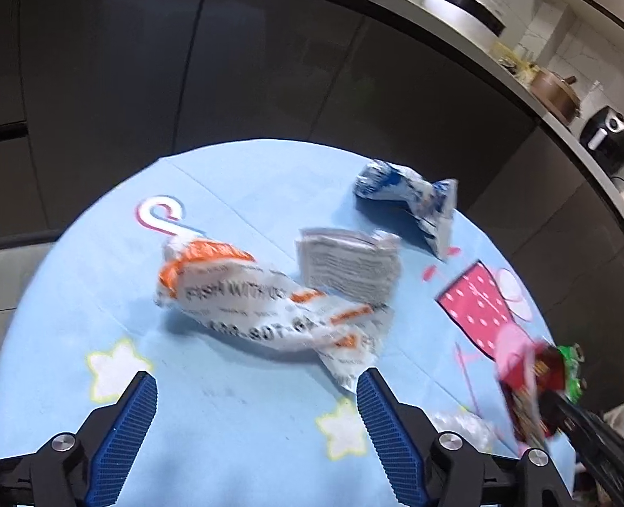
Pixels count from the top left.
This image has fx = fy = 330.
depth reading for the red wrapper at pixel column 531, row 389 - 22.4 centimetres
the folded printed paper at pixel column 348, row 265 distance from viewpoint - 20.5 centimetres
deeper of the blue cartoon cloth at pixel column 213, row 471 and the spot at column 190, row 220 - the spot at column 190, row 220
dist the spot at column 1, row 323 to the red wrapper at pixel column 531, row 389 - 100.0 centimetres
closer: the spot at column 1, row 323 or the spot at column 35, row 378 - the spot at column 35, row 378
